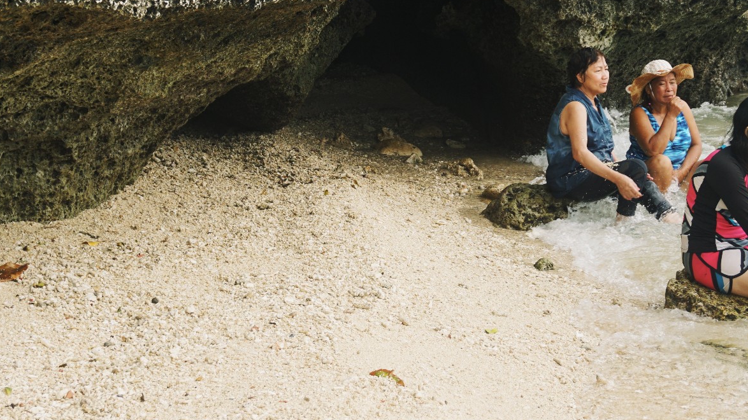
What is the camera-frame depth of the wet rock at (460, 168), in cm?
694.5
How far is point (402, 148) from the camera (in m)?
7.180
